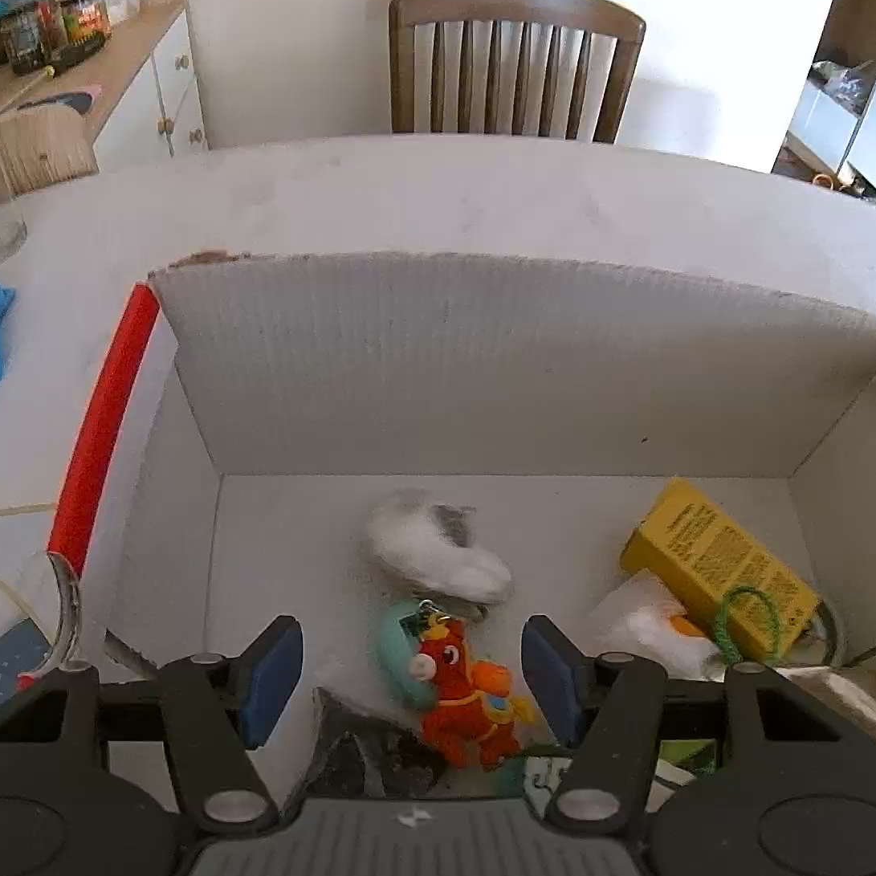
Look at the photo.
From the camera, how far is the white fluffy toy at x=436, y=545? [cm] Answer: 19 centimeters
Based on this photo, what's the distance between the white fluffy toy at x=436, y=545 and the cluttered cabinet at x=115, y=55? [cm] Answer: 65 centimeters
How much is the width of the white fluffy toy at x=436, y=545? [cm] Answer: 3 centimeters
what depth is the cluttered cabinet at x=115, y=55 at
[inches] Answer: 18 inches
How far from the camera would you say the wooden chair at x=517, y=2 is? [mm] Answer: 683 millimeters
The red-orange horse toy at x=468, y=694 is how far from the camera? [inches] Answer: 7 inches
